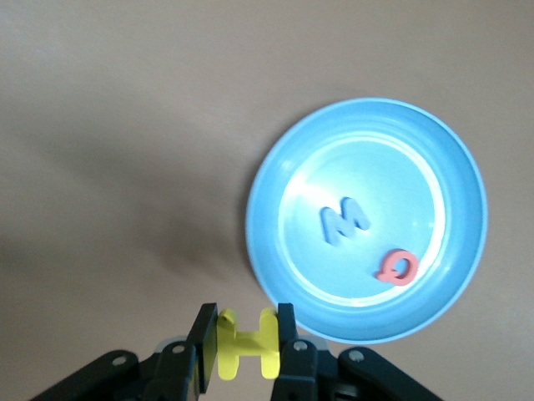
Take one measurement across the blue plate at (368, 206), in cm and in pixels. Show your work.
Physical span ≈ 19.8 cm
Edge pixels: (246, 220), (486, 220)
Span in the image = 486 − 246 = 240 px
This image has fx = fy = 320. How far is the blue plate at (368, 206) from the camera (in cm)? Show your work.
Depth = focal length × physical span ÷ span in the image = 320 × 19.8 ÷ 240 = 26.4 cm
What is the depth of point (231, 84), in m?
0.259
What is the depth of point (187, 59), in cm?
25.4
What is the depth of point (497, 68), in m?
0.280
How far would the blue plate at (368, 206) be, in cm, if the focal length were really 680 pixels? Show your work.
Depth = focal length × physical span ÷ span in the image = 680 × 19.8 ÷ 240 = 56.1 cm
